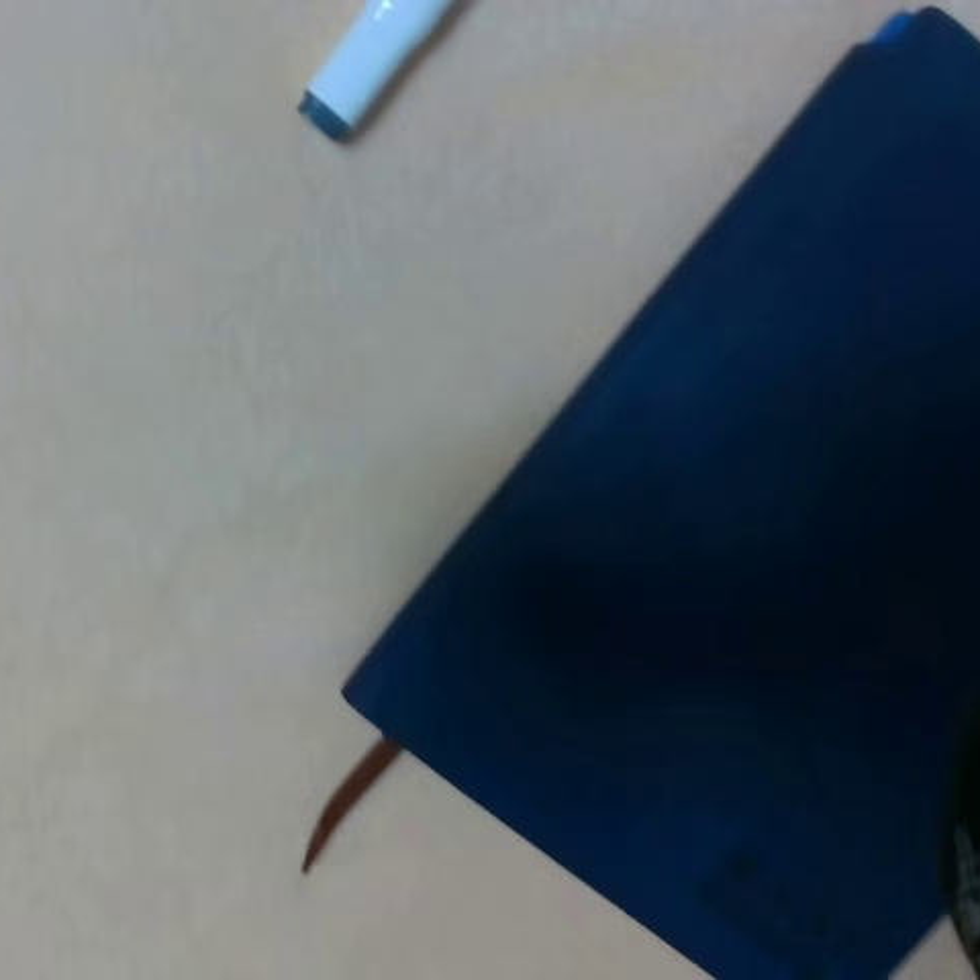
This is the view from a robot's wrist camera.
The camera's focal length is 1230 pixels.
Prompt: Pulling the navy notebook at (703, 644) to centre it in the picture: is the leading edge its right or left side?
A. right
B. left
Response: B. left

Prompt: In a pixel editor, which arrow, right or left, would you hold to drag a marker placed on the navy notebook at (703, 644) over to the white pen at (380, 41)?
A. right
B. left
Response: B. left

